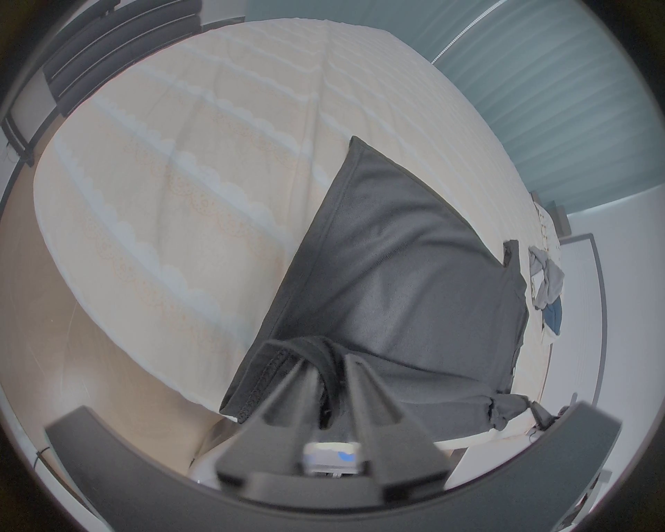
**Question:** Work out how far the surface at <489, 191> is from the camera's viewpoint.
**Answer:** 13.1 in.

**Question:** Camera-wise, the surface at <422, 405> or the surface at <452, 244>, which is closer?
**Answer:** The surface at <422, 405>.

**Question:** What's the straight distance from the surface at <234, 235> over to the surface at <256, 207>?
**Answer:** 1.1 in.

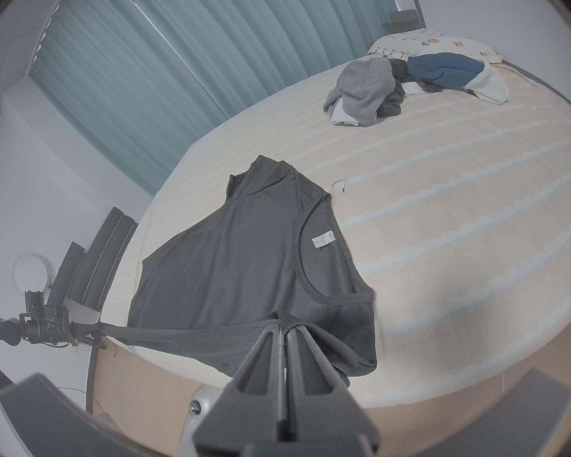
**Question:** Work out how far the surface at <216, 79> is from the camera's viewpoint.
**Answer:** 45.9 in.

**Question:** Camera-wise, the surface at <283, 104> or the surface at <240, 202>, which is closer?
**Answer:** The surface at <240, 202>.

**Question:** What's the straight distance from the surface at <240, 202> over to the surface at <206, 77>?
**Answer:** 58.9 in.

